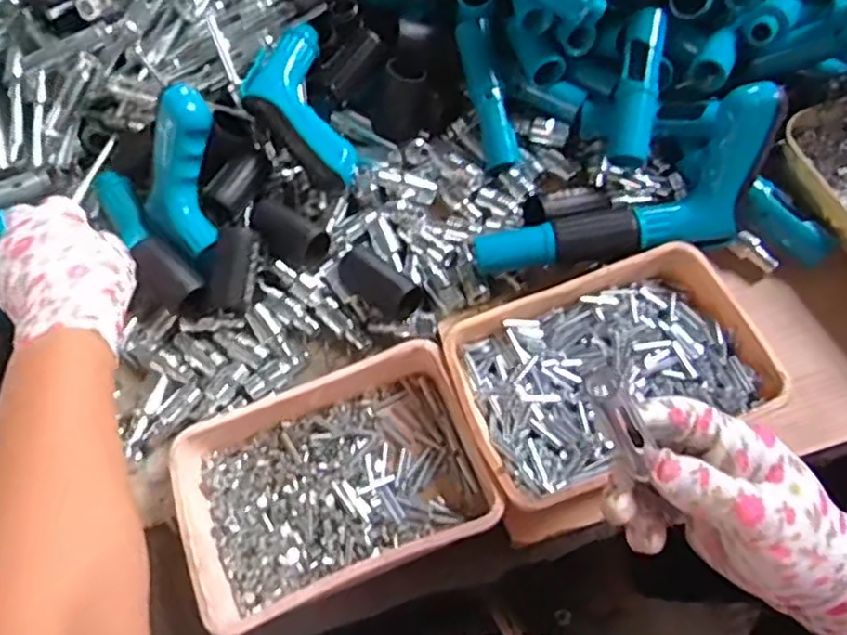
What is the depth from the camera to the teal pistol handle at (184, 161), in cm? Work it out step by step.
Opposite edges: (182, 83), (190, 259)
True size parallel to the image plane ~ 13.7 cm
Size in pixels = sqrt((190 - 182)**2 + (259 - 83)**2) = 176 px
Focal length ~ 680 px
Distance = focal length * true size / size in pixels = 680 * 13.7 / 176 = 52.9 cm
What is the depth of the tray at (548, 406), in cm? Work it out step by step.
Opposite edges: (481, 450), (735, 298)
True size parallel to the image plane ~ 20.5 cm
Size in pixels = sqrt((735 - 481)**2 + (450 - 298)**2) = 296 px
Distance = focal length * true size / size in pixels = 680 * 20.5 / 296 = 47.1 cm
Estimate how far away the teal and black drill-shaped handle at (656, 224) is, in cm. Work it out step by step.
Opposite edges: (482, 274), (786, 98)
True size parallel to the image plane ~ 26.4 cm
Size in pixels = sqrt((786 - 482)**2 + (274 - 98)**2) = 351 px
Distance = focal length * true size / size in pixels = 680 * 26.4 / 351 = 51.1 cm
